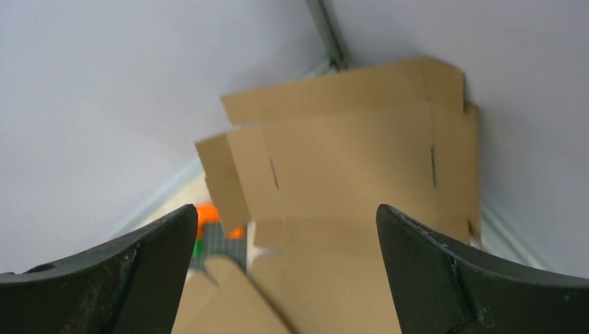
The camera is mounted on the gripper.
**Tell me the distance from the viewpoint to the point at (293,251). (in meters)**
0.533 meters.

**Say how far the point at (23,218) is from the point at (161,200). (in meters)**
0.237 meters.

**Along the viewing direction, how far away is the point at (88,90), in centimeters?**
41.7 centimeters.

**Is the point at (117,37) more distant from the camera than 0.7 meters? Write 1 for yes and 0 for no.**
0

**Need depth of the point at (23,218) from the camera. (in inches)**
21.0 inches.

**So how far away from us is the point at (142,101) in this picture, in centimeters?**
48.0 centimeters.

